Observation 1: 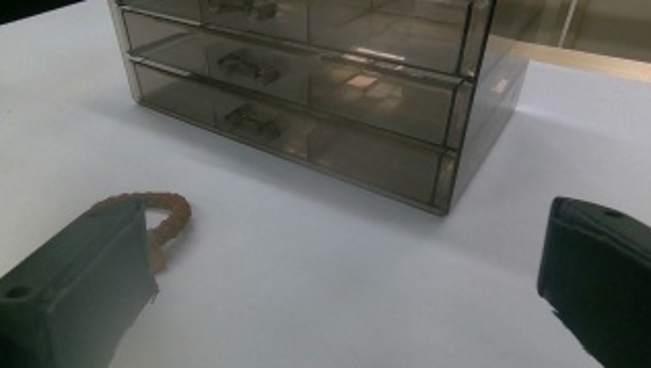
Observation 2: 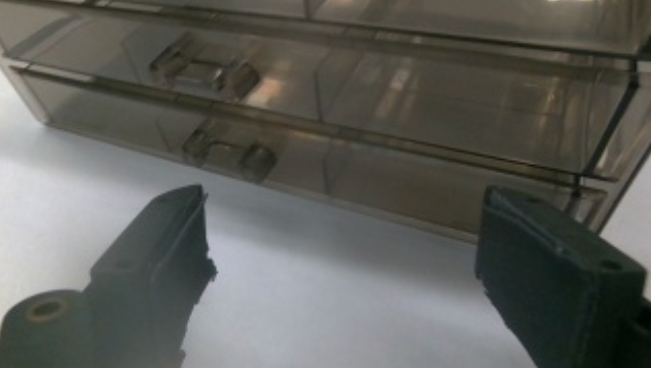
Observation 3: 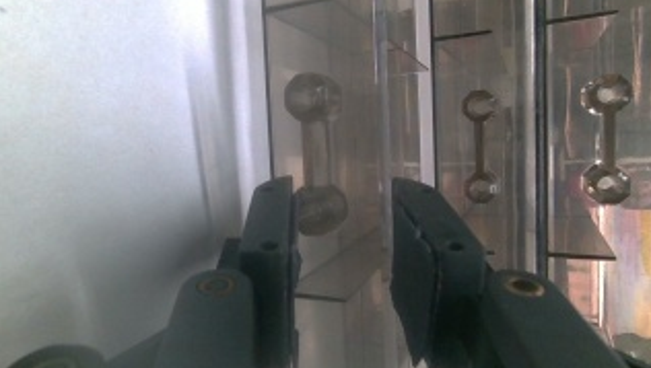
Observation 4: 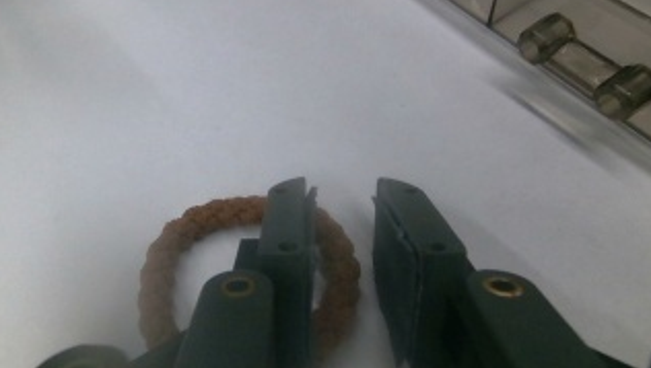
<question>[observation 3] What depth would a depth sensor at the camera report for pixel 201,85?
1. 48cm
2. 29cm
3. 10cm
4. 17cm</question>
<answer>3</answer>
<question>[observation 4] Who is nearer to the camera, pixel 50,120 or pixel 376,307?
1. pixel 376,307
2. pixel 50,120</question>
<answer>1</answer>
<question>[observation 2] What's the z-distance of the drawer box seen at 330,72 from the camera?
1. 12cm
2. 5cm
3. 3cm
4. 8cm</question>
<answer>1</answer>
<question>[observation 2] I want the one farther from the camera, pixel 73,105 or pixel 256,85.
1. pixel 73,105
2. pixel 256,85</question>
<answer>1</answer>
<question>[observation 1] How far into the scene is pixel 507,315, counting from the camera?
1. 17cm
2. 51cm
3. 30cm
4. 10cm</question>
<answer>1</answer>
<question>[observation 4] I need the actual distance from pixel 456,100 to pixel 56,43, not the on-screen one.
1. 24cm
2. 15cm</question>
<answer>2</answer>
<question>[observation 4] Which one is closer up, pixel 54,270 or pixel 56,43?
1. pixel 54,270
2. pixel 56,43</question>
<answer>1</answer>
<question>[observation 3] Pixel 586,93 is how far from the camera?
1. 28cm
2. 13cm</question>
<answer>2</answer>
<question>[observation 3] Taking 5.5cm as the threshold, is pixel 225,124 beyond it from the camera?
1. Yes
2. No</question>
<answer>1</answer>
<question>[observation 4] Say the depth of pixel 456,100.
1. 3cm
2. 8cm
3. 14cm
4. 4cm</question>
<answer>3</answer>
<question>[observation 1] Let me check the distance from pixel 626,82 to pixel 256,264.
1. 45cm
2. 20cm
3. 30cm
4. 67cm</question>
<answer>3</answer>
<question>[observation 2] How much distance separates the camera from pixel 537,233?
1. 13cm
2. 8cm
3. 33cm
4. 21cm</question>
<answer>2</answer>
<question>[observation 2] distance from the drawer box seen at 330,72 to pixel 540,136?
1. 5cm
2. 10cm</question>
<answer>1</answer>
